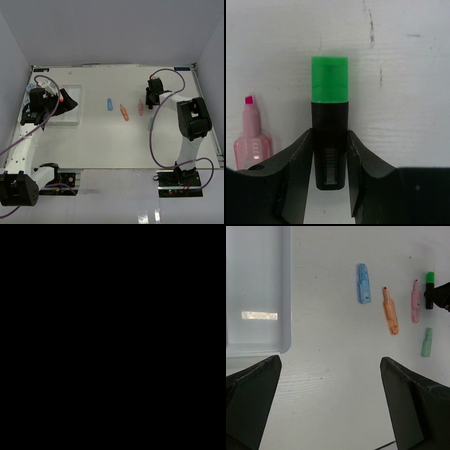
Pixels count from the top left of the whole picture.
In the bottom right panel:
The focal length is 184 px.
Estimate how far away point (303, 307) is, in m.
0.334
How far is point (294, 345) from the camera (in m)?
0.327
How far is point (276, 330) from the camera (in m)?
0.309
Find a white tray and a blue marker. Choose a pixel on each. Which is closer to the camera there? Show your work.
White tray: pixel (256, 282), depth: about 29.1 cm
Blue marker: pixel (363, 289), depth: about 39.0 cm
Depths: 29.1 < 39.0
Answer: white tray
